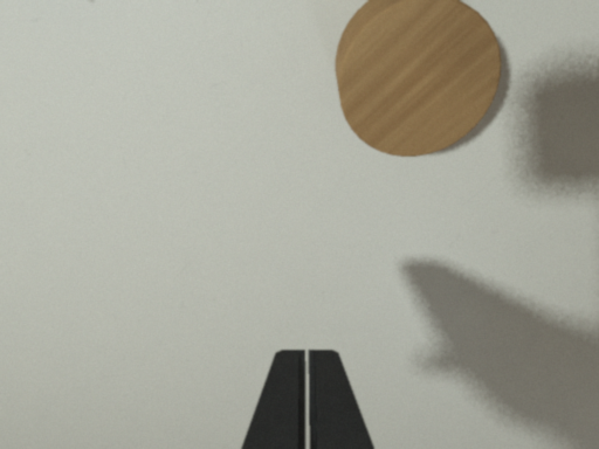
* **the spot at (545, 57) to the cylinder at (415, 74) dist:** 70 mm
* **viewer distance to the cylinder at (415, 74):** 160 mm
* **range the spot at (425, 89) to the spot at (544, 405):** 294 mm
* **dist the spot at (153, 448) to the spot at (331, 270):** 262 mm
